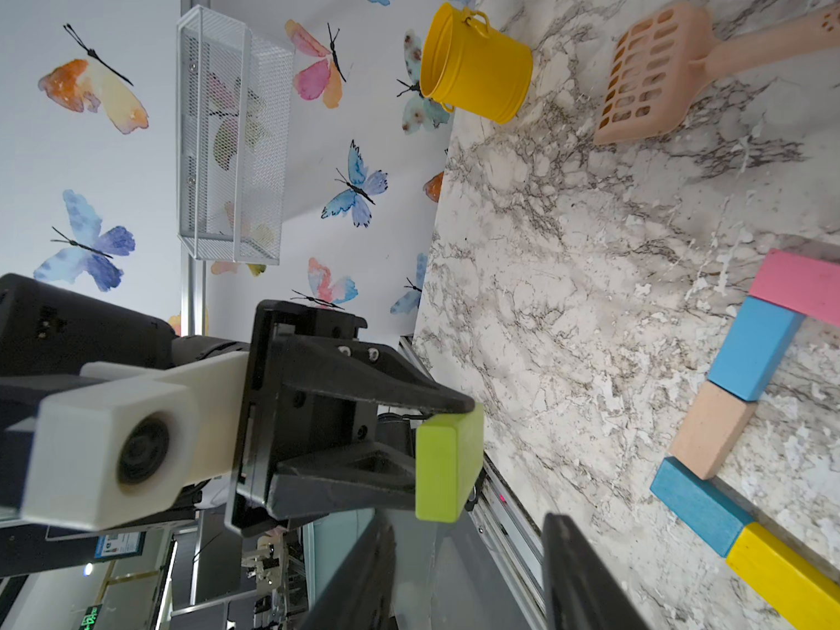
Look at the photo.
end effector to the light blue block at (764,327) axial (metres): 0.146
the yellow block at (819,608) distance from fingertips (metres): 0.242
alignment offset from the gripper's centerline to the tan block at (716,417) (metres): right by 0.173, down by 0.075
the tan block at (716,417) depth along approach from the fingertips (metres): 0.140
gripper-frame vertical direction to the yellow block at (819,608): down
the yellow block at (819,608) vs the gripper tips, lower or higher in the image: lower
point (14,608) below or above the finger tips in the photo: below
